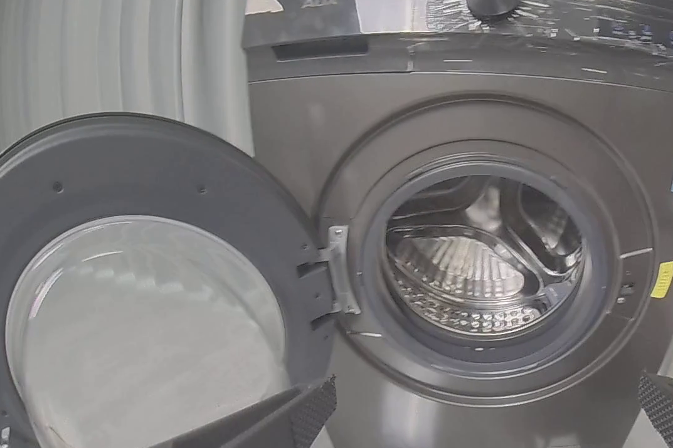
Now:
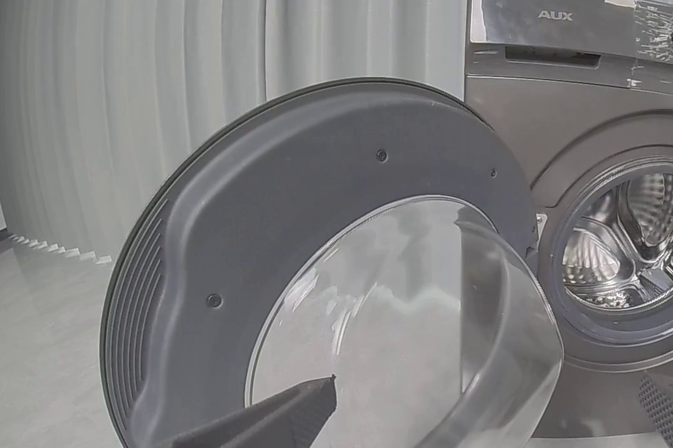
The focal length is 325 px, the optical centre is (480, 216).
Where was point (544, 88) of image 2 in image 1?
[316, 85]
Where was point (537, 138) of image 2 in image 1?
[317, 142]
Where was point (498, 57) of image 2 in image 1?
[270, 59]
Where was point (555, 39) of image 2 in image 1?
[317, 28]
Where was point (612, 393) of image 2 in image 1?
[477, 426]
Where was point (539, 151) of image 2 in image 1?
[321, 157]
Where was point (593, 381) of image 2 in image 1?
[448, 411]
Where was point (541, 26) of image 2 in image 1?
[304, 17]
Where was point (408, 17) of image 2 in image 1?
hidden
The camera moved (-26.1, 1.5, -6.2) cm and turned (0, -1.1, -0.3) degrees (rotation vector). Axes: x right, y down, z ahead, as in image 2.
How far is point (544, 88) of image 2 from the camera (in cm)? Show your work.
Match in image 1: (316, 85)
Lens distortion: too large to triangulate
Depth by eye ≈ 39.7 cm
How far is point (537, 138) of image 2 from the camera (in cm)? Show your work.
Match in image 1: (317, 142)
Lens distortion: too large to triangulate
Depth by eye ≈ 42.2 cm
